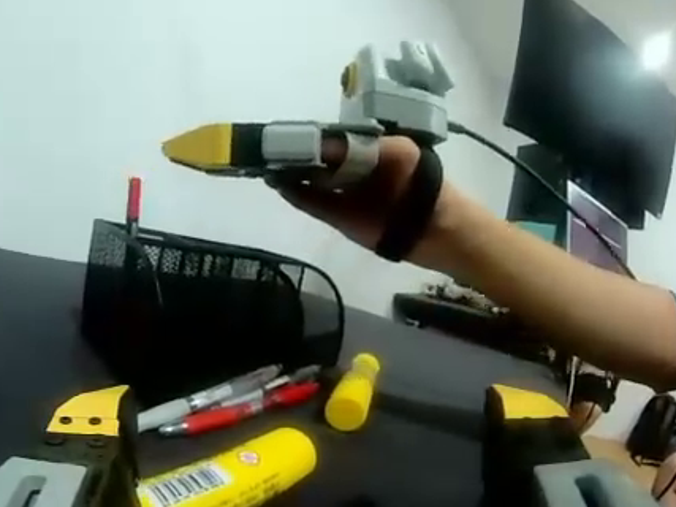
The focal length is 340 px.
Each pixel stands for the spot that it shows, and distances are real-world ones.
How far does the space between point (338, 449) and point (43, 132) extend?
576 millimetres

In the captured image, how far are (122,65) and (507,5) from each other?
202.6cm

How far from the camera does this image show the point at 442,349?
1.678ft

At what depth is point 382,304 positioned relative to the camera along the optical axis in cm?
132.7

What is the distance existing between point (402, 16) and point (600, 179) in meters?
1.014

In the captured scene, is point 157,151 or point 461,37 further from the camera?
point 461,37

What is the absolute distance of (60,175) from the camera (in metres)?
0.389

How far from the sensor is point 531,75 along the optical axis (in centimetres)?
48.9

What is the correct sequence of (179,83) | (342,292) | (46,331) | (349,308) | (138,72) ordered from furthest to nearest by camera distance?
1. (342,292)
2. (349,308)
3. (179,83)
4. (138,72)
5. (46,331)

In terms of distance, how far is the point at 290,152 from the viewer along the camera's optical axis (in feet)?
0.560

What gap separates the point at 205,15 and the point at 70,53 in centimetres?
29.3

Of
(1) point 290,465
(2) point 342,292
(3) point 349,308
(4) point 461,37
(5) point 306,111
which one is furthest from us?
(4) point 461,37

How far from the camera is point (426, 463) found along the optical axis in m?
0.177

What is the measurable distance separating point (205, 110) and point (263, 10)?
30.7 cm

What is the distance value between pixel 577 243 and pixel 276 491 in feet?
2.091

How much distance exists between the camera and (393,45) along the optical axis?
107.6cm

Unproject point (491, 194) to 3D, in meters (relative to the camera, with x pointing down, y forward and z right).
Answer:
(-0.412, 2.175, 1.093)

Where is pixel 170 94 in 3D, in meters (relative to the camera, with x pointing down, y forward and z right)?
(-0.297, 0.518, -0.309)

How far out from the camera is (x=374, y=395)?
279 mm

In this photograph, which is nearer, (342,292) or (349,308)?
(349,308)

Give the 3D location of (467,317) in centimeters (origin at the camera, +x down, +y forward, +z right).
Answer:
(25.6, 125.4, 52.0)

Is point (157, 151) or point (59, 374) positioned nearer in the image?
point (59, 374)

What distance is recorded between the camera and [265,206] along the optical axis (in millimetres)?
776
